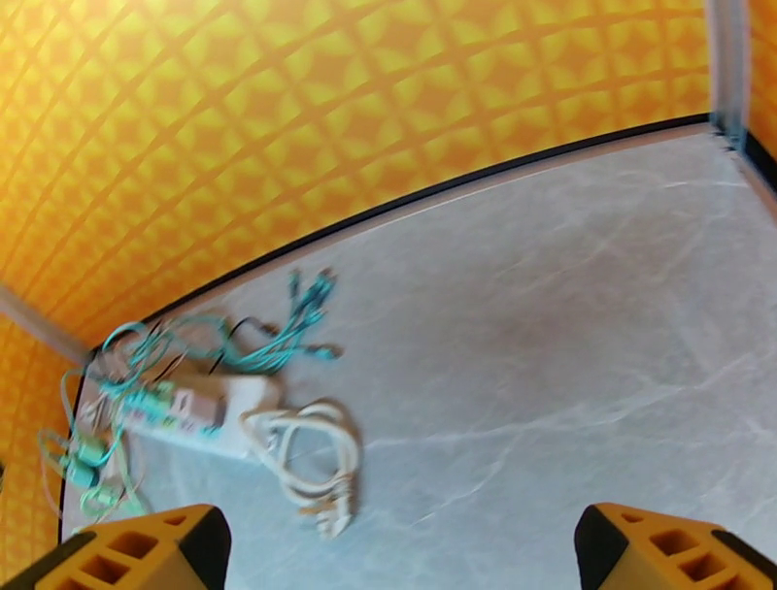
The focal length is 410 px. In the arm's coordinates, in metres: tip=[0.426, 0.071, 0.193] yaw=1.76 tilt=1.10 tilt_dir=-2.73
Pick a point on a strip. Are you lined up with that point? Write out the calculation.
Strip: at (247, 397)
Going straight down, the gripper lands at: (517, 532)
Gap right in the image ≈ -0.229 m
Gap up in the image ≈ 0.124 m
Image right, in the arm's axes = (cos(yaw), sin(yaw)) = (cos(1.76), sin(1.76)) = (-0.188, 0.982)
Image up, in the arm's axes = (-sin(yaw), cos(yaw)) = (-0.982, -0.188)
Move = gap right * image right + gap up * image up = -0.229 * (-0.188, 0.982) + 0.124 * (-0.982, -0.188) = (-0.079, -0.248) m
New position = tip + move = (0.426, 0.071) + (-0.079, -0.248) = (0.347, -0.177) m
Length of the move = sqrt((-0.079)^2 + (-0.248)^2) = 0.260 m
Lined up (within 0.02 m)? 0.260 >= 0.02, so no
